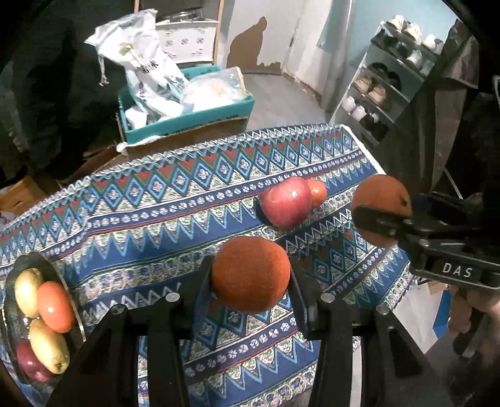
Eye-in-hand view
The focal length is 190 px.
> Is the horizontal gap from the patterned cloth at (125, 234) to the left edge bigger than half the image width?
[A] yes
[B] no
[B] no
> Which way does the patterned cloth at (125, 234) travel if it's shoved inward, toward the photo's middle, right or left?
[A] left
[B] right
[B] right
